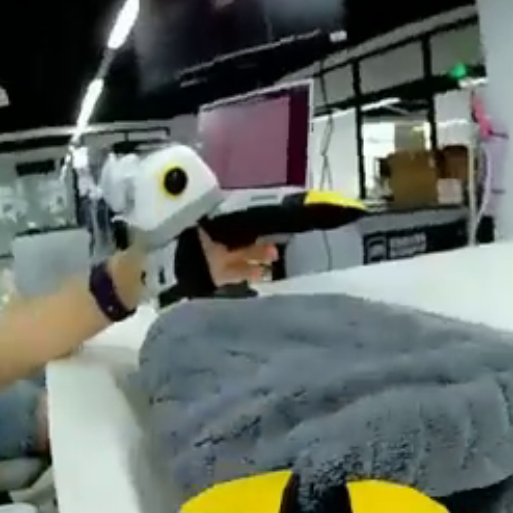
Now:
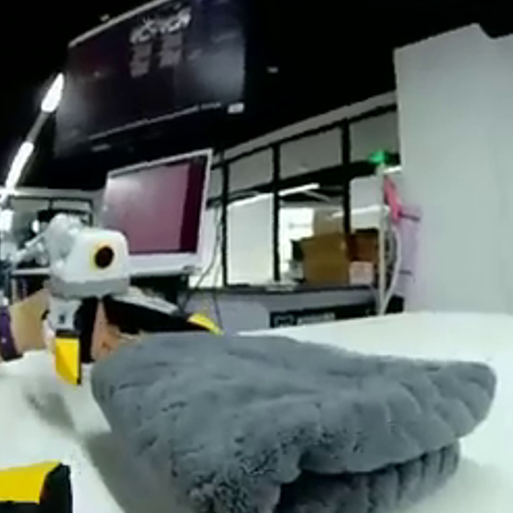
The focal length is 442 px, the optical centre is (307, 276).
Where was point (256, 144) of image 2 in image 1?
[335, 60]
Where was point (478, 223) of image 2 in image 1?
out of view
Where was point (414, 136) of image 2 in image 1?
[498, 51]
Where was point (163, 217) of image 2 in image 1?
[266, 150]
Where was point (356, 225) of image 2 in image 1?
[443, 141]
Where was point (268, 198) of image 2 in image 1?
[350, 114]
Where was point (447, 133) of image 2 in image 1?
out of view
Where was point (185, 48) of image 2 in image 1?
out of view
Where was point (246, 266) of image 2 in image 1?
[331, 184]
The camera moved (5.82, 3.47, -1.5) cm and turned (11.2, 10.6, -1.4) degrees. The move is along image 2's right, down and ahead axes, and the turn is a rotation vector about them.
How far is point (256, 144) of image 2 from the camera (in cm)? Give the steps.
In image 1: (335, 60)
Lens distortion: too large to triangulate
Depth by eye ≈ 485.6 cm
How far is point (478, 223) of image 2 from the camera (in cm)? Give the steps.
In image 1: out of view, so can't triangulate
Depth by eye ≈ 260.5 cm
